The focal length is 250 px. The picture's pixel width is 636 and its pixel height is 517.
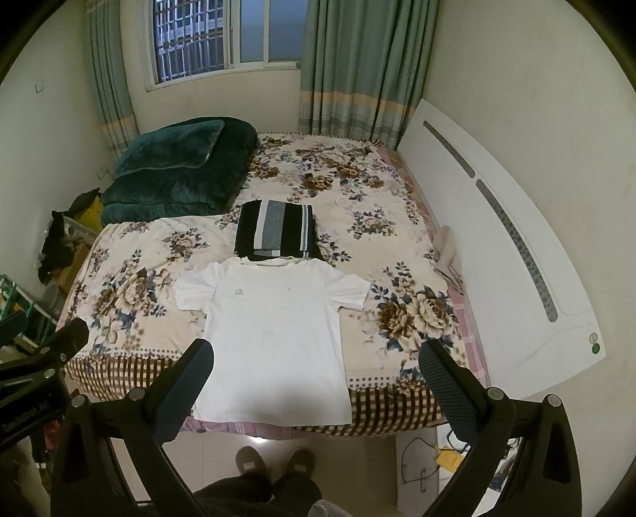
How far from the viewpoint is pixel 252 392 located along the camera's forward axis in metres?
0.351

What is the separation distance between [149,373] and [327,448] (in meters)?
0.515

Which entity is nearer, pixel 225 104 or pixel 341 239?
pixel 341 239

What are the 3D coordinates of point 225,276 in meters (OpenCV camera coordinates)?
(-0.173, 0.011, 0.456)

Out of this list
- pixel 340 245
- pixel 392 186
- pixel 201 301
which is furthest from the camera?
pixel 392 186

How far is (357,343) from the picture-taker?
410 millimetres

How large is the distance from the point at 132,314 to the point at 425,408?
0.585m

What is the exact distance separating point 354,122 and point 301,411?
2.826ft

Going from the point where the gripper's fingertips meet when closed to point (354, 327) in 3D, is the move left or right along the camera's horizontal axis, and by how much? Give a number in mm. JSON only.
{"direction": "right", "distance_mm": 72}

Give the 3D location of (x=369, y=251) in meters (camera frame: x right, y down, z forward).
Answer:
(0.119, -0.041, 0.512)

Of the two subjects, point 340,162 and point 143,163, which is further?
point 340,162

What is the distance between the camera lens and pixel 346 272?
485mm

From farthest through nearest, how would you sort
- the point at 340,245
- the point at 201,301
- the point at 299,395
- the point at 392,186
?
the point at 392,186 > the point at 340,245 > the point at 201,301 > the point at 299,395

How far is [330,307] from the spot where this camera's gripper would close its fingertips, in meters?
0.315

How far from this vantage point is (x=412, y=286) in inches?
18.54

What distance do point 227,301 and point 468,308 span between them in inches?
19.41

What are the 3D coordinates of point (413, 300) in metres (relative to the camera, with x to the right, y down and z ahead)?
(0.200, 0.059, 0.455)

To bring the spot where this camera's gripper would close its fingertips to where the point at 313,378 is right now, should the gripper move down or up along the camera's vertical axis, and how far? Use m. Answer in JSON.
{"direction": "down", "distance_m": 0.140}

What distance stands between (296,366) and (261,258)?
220 mm

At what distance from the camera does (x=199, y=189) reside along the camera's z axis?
50.1 cm

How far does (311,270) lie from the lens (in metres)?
0.477

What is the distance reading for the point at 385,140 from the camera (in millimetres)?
760

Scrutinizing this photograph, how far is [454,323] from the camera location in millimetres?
425

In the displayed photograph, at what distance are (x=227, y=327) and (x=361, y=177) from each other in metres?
0.514

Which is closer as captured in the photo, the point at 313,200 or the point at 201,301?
the point at 201,301

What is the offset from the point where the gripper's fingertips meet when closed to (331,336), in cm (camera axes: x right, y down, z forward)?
(3.0, 7.8, 28.3)

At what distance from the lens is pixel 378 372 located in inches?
15.02
